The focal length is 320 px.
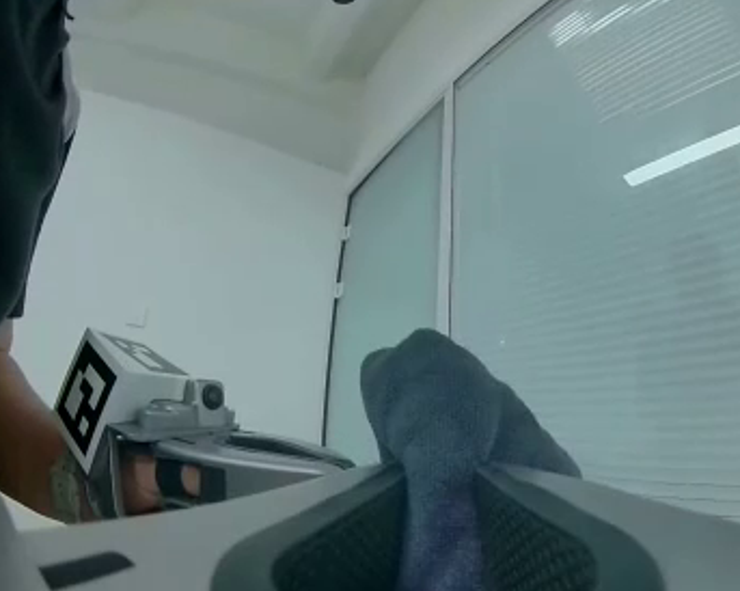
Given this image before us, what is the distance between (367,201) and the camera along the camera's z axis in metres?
1.609

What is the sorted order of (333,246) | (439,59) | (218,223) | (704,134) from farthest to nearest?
(333,246) → (218,223) → (439,59) → (704,134)

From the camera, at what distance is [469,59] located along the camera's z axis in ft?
3.335

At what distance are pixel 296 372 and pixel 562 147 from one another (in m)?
1.414

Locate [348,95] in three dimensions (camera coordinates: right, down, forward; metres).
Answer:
(-0.198, -1.418, 2.152)

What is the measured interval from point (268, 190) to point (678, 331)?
1.797 metres

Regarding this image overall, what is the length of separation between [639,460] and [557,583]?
49.8 centimetres

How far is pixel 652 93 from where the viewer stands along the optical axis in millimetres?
409

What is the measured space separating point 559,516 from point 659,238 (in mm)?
544

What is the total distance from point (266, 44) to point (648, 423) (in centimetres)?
276.6

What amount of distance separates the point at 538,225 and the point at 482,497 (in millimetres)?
667

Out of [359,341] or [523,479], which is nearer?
[523,479]

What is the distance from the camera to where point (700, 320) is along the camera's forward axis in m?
0.311

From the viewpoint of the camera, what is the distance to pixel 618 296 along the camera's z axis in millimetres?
440

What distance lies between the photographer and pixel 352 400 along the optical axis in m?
1.302

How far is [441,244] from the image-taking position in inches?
36.33

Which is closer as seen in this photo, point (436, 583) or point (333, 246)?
point (436, 583)

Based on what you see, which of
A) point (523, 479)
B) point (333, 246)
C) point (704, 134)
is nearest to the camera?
point (523, 479)

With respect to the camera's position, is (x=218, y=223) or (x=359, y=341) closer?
(x=359, y=341)

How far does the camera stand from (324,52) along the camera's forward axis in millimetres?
1975

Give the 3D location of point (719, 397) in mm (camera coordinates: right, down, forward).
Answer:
(453, 141, 267)

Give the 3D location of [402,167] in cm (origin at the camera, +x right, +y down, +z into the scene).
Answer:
(12.4, -54.4, 132.5)

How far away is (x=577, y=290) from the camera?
517 mm
